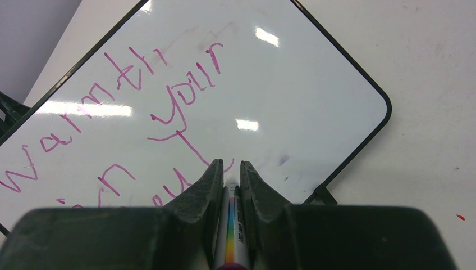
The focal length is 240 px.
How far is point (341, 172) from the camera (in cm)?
30.8
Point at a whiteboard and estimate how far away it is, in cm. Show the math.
Pixel: (220, 79)
Edge pixels: (23, 119), (379, 87)
Size in pixels = √((379 − 23)² + (119 − 87)²) = 357 px
True size ≈ 40.6 cm
Depth = focal length × true size ÷ size in pixels = 240 × 40.6 ÷ 357 = 27.3 cm
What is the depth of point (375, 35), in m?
0.369
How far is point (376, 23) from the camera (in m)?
0.376
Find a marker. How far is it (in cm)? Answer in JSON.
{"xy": [230, 254], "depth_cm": 7.1}
